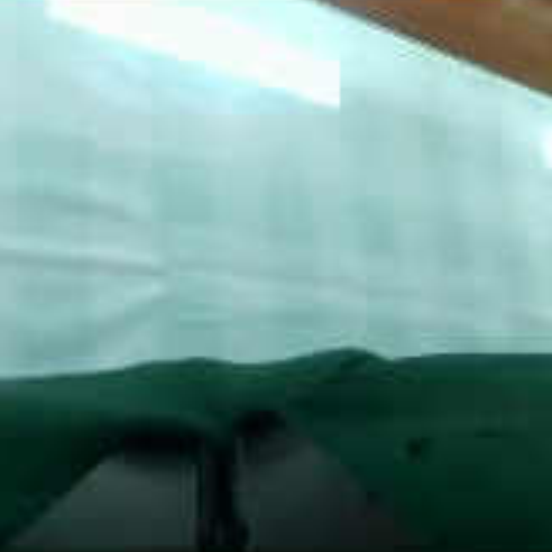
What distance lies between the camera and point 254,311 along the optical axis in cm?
44.4

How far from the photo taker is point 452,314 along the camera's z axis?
1.821 ft

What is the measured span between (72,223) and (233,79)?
0.15m

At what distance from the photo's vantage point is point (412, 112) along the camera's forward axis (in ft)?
1.89

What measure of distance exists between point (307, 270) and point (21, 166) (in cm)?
17.8

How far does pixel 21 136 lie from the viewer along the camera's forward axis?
379 mm

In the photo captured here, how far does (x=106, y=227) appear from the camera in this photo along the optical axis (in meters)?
0.40

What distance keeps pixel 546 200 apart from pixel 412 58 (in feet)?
0.56

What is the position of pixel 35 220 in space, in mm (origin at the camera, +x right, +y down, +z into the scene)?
(-112, -26, 373)

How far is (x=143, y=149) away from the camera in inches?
16.62

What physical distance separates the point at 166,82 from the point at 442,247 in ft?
0.75

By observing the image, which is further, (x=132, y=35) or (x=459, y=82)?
(x=459, y=82)

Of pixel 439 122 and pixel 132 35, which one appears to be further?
pixel 439 122

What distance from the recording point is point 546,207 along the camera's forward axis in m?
0.66

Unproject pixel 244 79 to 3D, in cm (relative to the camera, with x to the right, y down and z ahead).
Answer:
(-1.9, -11.7, 48.0)

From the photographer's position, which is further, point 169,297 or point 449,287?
point 449,287

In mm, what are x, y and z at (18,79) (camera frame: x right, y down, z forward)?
(-124, -95, 385)

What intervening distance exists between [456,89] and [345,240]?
18.7 centimetres

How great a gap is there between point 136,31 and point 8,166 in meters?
0.12

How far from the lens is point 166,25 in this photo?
45.0cm

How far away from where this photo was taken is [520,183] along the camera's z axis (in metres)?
0.64
